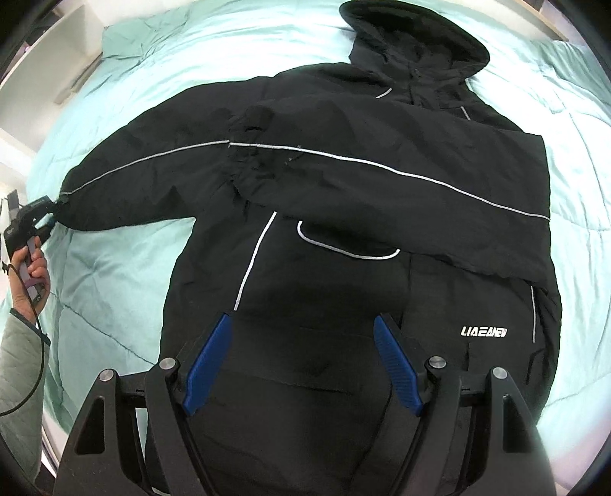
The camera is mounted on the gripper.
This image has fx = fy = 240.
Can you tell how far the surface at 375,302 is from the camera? 8.5 inches, roughly.
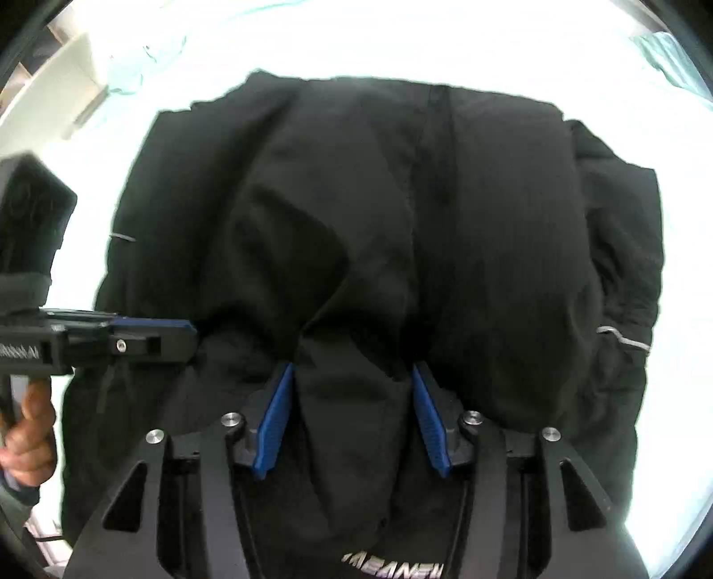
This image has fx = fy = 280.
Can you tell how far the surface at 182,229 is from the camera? 5.5 inches, roughly.
